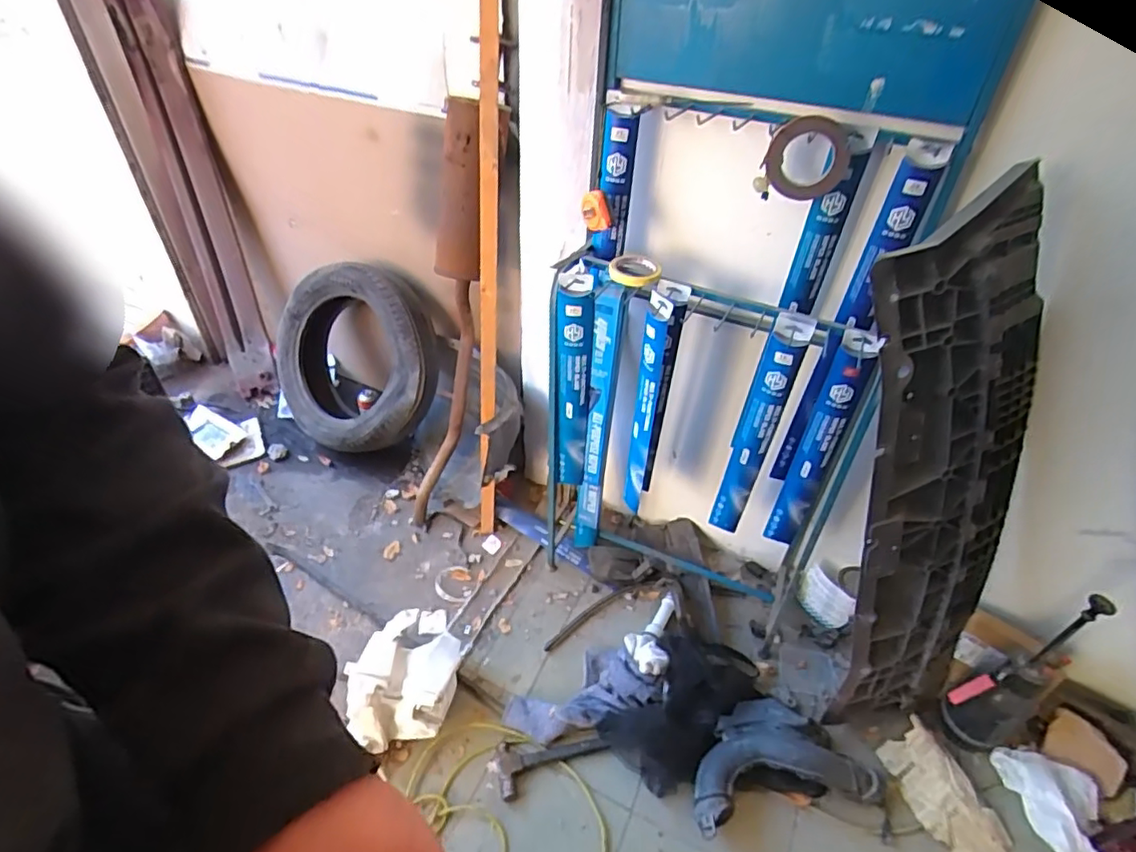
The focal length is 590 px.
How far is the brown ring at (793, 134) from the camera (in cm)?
98.7
